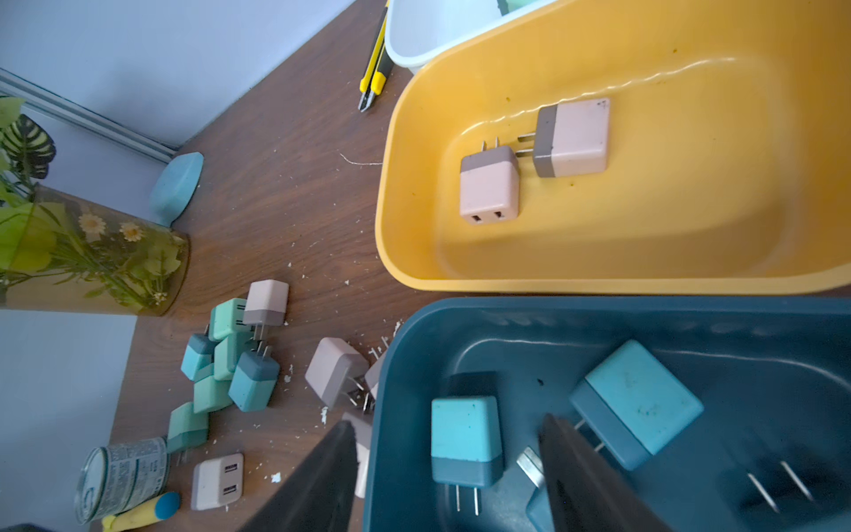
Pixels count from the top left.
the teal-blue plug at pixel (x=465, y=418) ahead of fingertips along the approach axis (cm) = 6.7
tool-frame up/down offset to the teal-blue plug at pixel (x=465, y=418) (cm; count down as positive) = 7.6
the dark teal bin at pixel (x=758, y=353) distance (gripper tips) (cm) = 16.8
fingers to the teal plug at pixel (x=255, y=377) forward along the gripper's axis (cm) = 16.7
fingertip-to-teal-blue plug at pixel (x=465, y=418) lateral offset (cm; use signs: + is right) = 1.6
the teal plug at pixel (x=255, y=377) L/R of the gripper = left
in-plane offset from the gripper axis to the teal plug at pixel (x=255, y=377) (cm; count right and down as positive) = (-19.4, 14.8)
